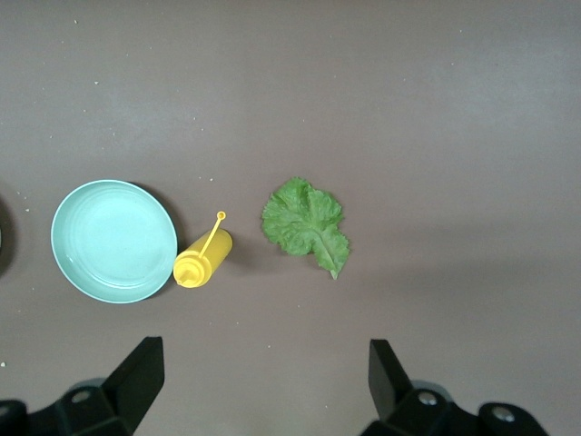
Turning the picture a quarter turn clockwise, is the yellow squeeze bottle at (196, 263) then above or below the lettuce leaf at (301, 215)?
above
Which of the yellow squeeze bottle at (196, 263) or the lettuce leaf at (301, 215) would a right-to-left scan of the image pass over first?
the lettuce leaf
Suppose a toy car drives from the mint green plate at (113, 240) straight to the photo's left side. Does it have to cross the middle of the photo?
no
